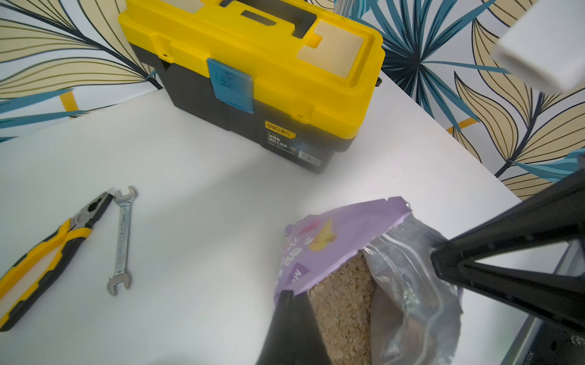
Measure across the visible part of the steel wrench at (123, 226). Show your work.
Physical size: about 12.4 cm
Endpoints: (119, 283), (126, 194)
Size in the image = sqrt((126 - 119)^2 + (283 - 194)^2) = 89 px
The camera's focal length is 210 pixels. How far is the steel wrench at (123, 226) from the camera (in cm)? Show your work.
Distance from the camera = focal length * physical size / size in the image = 210 * 12.4 / 89 = 29.3 cm
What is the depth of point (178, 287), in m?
0.288
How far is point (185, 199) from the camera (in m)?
0.343
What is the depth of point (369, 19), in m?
0.569
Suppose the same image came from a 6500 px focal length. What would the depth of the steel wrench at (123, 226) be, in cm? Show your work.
Distance from the camera = focal length * physical size / size in the image = 6500 * 12.4 / 89 = 905.6 cm
